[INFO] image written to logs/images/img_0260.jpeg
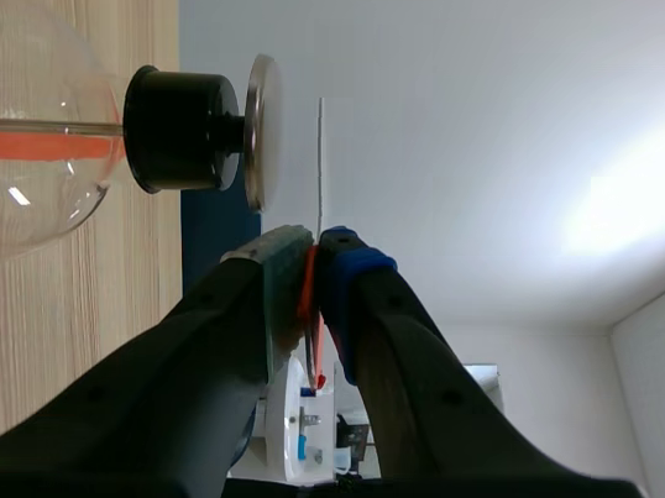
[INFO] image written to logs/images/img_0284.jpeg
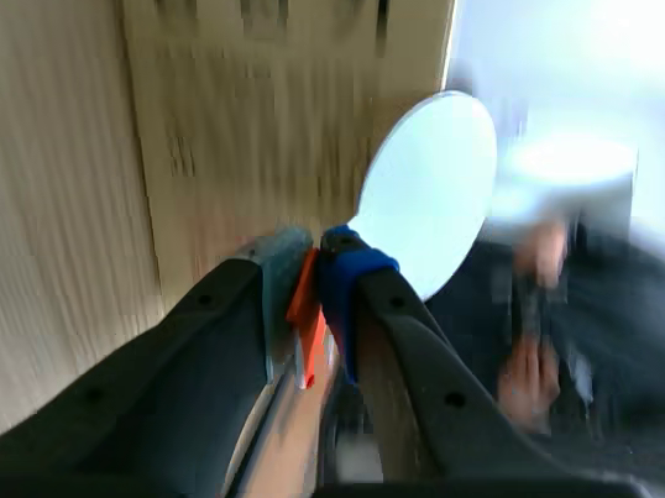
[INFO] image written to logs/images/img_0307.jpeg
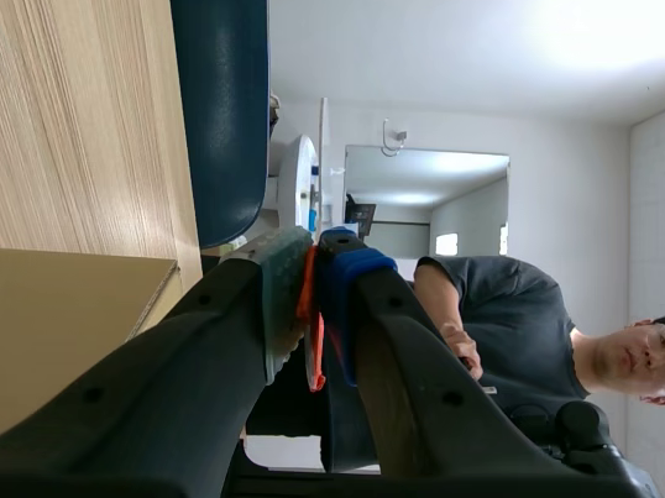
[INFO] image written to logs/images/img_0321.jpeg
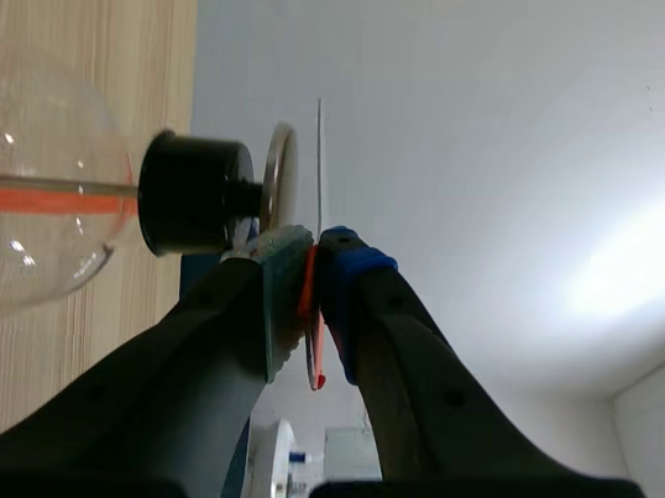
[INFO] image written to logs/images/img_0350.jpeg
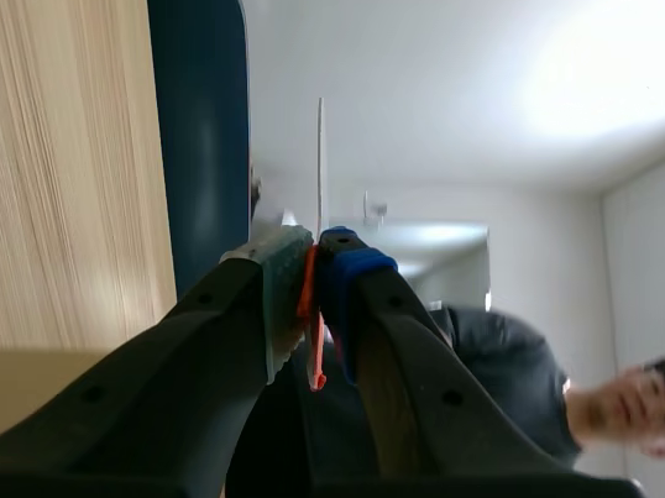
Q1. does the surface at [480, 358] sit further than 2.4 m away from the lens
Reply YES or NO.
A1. NO

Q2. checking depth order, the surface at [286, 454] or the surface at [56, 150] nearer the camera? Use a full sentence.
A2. Weighing the surface at [286, 454] against the surface at [56, 150] for camera distance, the nearer is the surface at [56, 150].

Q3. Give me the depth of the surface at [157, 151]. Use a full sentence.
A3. The surface at [157, 151] has a depth from the camera of 0.488 m.

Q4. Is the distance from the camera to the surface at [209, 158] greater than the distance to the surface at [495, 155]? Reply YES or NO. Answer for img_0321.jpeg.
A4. NO

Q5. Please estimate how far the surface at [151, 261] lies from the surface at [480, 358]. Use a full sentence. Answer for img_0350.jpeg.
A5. The segment joining the surface at [151, 261] and the surface at [480, 358] has a length of 0.812 m.

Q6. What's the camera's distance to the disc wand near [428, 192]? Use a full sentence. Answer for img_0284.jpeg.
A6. The depth at the disc wand near [428, 192] is 0.144 m.

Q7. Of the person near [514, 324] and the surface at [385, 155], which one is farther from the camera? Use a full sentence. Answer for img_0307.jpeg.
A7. Looking at the surface at [385, 155] and the person near [514, 324], the one further back is the surface at [385, 155].

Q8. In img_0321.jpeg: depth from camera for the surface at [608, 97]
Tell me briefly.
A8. The depth at the surface at [608, 97] is 1.063 m.

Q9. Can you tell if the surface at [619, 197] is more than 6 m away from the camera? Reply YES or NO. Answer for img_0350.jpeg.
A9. NO

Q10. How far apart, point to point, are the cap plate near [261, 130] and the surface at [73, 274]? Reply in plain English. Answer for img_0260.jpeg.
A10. Straight-line distance, the cap plate near [261, 130] to the surface at [73, 274]: 0.253 m.

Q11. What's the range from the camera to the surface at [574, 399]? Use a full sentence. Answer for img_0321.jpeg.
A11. From where the picture was taken, the surface at [574, 399] is about 2.727 m away.

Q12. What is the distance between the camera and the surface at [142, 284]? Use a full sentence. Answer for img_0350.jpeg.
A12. The picture puts the surface at [142, 284] at a depth of 0.464 m.

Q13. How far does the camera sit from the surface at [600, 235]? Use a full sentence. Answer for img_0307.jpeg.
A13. The distance from the camera to the surface at [600, 235] is 2.649 m.

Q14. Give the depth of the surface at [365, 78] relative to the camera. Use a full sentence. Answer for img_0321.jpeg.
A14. By my estimate, the surface at [365, 78] is 1.046 m from the camera.

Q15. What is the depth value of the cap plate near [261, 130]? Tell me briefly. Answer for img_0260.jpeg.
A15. The depth of the cap plate near [261, 130] is 0.131 m.

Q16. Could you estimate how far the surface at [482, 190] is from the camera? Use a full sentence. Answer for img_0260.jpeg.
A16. From the lens, the surface at [482, 190] is about 1.607 m away.

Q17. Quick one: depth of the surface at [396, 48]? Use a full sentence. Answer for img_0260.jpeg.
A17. The surface at [396, 48] has a depth from the camera of 1.087 m.

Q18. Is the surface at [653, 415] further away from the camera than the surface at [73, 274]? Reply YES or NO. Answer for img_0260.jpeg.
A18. YES

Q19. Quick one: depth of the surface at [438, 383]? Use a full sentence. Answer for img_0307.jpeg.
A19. The camera is separated from the surface at [438, 383] by 0.068 m.

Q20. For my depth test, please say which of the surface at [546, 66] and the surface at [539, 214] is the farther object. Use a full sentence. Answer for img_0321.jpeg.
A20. When the surface at [546, 66] and the surface at [539, 214] are compared by camera distance, the farther is the surface at [539, 214].

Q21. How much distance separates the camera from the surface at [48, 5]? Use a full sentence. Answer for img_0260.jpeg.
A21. By my estimate, the surface at [48, 5] is 0.288 m from the camera.

